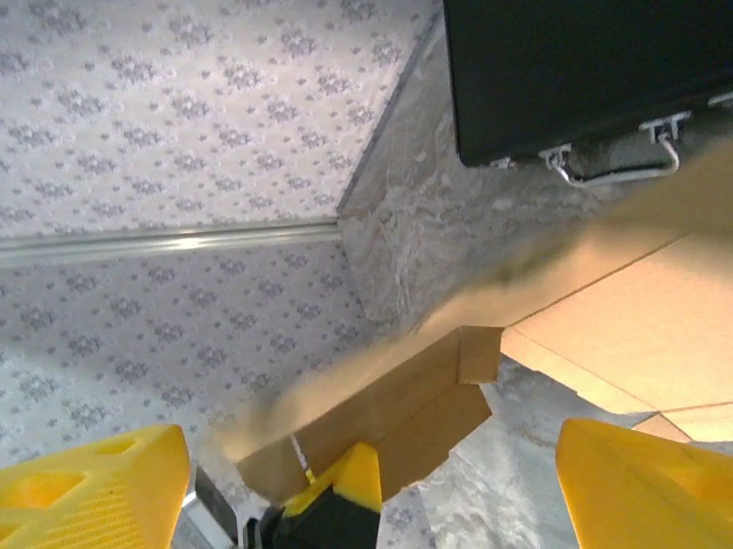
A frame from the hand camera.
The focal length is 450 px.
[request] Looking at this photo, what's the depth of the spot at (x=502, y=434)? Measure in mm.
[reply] 546 millimetres.
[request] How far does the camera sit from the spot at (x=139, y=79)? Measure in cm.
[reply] 55.3 centimetres.
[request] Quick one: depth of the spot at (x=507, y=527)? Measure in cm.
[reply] 55.6 centimetres.
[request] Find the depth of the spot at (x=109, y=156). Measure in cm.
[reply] 65.0 centimetres.
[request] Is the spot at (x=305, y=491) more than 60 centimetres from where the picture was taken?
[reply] Nope.
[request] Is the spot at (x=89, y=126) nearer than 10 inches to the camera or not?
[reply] Nope.
